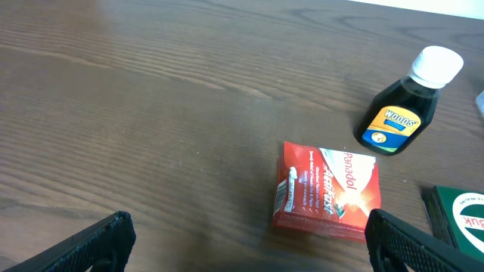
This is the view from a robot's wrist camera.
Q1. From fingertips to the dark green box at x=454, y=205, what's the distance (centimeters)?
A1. I'd put it at 21.1 centimeters.

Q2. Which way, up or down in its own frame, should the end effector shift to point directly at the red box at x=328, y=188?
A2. It's down.

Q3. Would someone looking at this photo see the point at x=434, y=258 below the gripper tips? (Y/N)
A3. Y.

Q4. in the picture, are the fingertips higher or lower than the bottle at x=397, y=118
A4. In the picture, the fingertips appear lower than the bottle at x=397, y=118.

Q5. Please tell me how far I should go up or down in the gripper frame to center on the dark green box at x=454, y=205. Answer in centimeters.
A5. Shift 6.9 centimeters down.

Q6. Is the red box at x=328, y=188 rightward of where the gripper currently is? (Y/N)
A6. Y

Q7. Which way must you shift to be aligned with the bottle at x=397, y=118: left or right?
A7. Going by the photo, right.

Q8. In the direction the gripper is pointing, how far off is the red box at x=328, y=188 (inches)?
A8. 3.5 inches more.

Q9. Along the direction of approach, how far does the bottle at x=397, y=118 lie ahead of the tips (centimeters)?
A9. Close to 13.7 centimeters.

